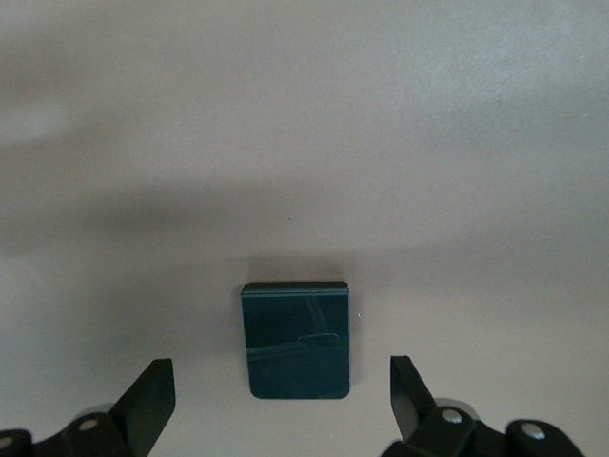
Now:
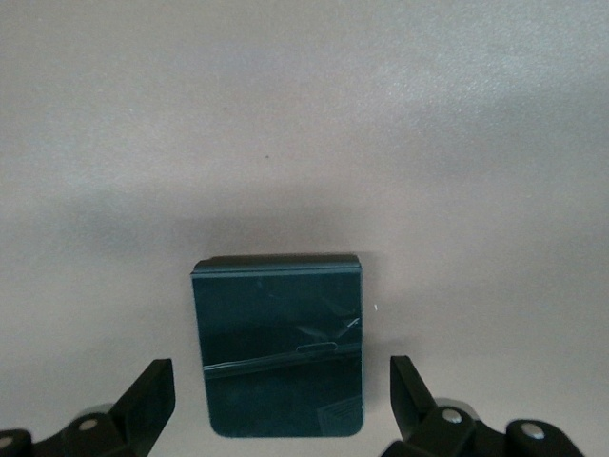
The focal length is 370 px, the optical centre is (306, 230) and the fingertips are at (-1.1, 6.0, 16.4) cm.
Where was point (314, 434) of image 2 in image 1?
[317, 397]
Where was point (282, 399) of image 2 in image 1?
[297, 374]
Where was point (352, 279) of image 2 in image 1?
[343, 299]
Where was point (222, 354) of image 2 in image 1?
[259, 343]
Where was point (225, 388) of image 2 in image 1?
[261, 366]
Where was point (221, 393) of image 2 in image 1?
[258, 369]
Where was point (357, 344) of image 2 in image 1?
[346, 339]
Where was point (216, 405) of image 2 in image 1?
[255, 376]
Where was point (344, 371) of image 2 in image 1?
[337, 356]
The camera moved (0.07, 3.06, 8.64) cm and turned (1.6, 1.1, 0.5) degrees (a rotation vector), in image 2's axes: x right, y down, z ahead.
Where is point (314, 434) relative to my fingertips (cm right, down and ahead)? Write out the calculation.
In image 1: (317, 397)
Lens distortion: small
With the camera's turn undone = (317, 397) rotated by (-1.6, -1.1, -0.5) degrees = (312, 409)
Parallax in y = 409 - 434 = -25 px
Pixels from centre = 409 - 230 = 179 px
Depth = (focal length × move down - pixels from centre × move ahead) / parallax = (370 × 3.06 - 179 × 8.64) / (-25) = (1132.2 - 1546.56) / (-25) = -414.36 / (-25) = 16.6 cm
Right of the camera = (x - centre x) × depth / focal length = (314 - 306) × 16.6 / 370 = 0.4 cm
Down from the camera = (y - centre y) × depth / focal length = (434 - 230) × 16.6 / 370 = 9.2 cm
Offset = (right, down, depth) - fingertips = (0.4, 9.2, 16.6) - (-1.1, 6.0, 16.4) = (1.5, 3.2, 0.2) cm
Would closing now pinch that exact spot? no
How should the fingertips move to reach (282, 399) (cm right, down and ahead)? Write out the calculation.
In image 1: (297, 374)
Lens distortion: small
With the camera's turn undone = (297, 374) rotated by (-1.6, -1.1, -0.5) degrees = (291, 386)
Parallax in y = 386 - 399 = -13 px
Pixels from centre = 386 - 230 = 156 px
Depth = (focal length × move down - pixels from centre × move ahead) / parallax = (370 × 3.06 - 156 × 8.64) / (-13) = (1132.2 - 1347.84) / (-13) = -215.64 / (-13) = 16.6 cm
Right of the camera = (x - centre x) × depth / focal length = (282 - 306) × 16.6 / 370 = -1.1 cm
Down from the camera = (y - centre y) × depth / focal length = (399 - 230) × 16.6 / 370 = 7.6 cm
Offset = (right, down, depth) - fingertips = (-1.1, 7.6, 16.6) - (-1.1, 6.0, 16.4) = (0.0, 1.6, 0.2) cm
Would closing now pinch that exact spot? no
